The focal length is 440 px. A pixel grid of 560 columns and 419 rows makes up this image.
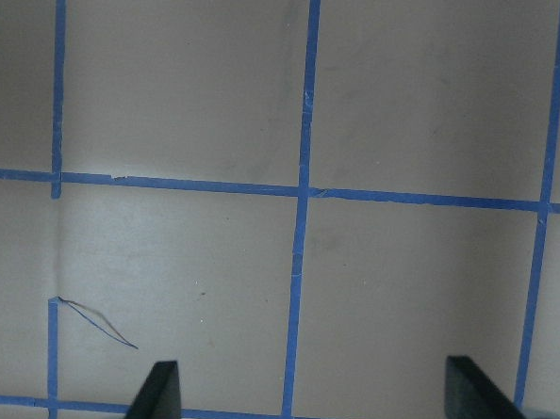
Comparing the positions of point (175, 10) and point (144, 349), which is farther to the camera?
point (144, 349)

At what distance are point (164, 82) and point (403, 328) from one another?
0.341 meters

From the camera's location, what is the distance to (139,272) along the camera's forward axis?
443 millimetres

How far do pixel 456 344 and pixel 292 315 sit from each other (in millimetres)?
169

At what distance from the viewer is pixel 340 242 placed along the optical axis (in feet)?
1.437

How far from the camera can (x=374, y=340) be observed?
447 mm

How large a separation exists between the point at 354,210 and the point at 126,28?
0.282m

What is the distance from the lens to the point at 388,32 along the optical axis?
16.47 inches

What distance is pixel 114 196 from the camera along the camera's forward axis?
0.436 metres

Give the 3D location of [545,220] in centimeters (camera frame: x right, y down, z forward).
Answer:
(26.2, 1.1, 43.4)

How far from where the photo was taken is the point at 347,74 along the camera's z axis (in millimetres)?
422

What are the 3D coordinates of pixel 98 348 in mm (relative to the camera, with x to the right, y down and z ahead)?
(-188, 144, 451)

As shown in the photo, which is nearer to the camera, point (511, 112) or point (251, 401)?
point (511, 112)

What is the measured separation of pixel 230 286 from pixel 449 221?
227mm

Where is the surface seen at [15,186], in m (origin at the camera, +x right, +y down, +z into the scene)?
(-0.265, -0.023, 0.436)

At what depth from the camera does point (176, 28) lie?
0.420m

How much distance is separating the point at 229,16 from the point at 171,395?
0.373 meters

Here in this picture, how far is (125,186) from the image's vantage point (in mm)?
435

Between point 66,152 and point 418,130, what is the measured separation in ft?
1.134

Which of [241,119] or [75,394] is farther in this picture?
[75,394]

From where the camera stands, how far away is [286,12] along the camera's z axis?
1.370ft
